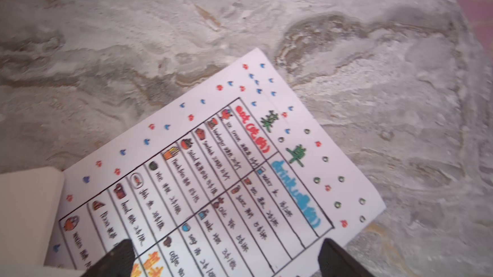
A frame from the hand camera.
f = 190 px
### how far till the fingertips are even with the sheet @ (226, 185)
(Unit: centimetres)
9.3 cm

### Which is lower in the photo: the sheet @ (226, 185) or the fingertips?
the fingertips

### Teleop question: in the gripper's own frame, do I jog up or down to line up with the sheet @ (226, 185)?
down

